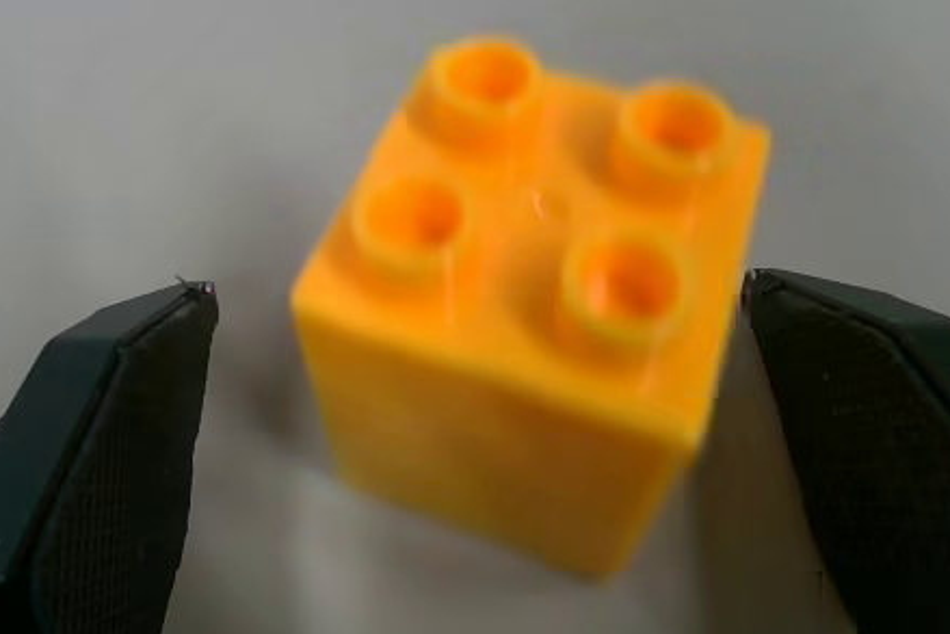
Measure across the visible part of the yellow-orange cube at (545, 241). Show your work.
Physical size ≈ 4.5 cm
Edge pixels: (435, 517), (608, 87)
Size in the image = √((608 - 435)² + (517 - 87)²) = 463 px
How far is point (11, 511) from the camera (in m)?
0.058
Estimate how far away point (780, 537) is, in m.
0.088
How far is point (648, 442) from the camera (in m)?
0.065
